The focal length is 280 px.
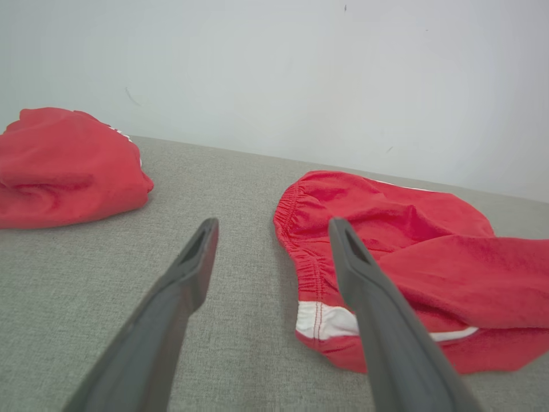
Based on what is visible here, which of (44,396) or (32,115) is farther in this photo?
(32,115)

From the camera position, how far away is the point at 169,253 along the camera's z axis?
22.5 cm

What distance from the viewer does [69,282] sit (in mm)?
193

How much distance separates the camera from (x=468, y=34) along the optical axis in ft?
1.64

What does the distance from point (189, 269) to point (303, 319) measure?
0.383 ft

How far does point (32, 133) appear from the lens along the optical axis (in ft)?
0.72

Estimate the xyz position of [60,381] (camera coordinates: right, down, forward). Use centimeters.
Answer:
(-11.7, 9.7, 14.9)

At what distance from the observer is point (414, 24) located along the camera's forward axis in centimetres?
49.0

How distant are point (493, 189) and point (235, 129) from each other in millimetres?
626

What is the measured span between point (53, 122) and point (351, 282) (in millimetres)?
282

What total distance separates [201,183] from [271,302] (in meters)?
0.17

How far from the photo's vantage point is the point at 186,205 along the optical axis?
0.913 ft

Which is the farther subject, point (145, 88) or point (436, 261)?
point (145, 88)

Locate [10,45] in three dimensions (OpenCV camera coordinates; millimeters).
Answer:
(-493, -300, 482)

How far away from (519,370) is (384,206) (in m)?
0.16

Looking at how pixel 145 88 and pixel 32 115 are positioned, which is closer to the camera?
pixel 32 115

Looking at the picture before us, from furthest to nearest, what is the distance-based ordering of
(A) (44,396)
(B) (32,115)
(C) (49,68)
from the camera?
(C) (49,68) > (B) (32,115) > (A) (44,396)

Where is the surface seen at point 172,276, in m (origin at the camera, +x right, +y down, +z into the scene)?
(-0.028, 0.020, 0.077)

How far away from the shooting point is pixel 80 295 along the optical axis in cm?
18.7

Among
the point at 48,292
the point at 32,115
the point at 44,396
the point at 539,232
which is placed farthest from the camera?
the point at 539,232

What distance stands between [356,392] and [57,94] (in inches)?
27.02

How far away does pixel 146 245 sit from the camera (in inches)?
8.97

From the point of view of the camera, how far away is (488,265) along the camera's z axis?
0.22 metres
